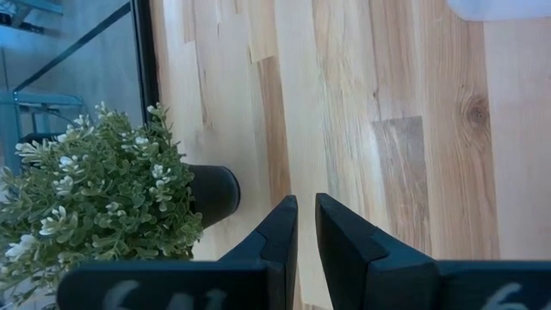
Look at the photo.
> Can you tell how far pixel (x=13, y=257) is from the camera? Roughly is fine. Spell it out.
eighteen centimetres
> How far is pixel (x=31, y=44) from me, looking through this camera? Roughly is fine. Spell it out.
three hundred eleven centimetres
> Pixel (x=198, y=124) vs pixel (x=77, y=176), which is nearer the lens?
pixel (x=77, y=176)
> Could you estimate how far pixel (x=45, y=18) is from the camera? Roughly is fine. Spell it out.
two hundred eighty-five centimetres
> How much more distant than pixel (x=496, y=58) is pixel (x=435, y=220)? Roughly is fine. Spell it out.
three centimetres
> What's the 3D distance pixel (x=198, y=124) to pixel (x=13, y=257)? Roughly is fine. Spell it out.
twenty-four centimetres
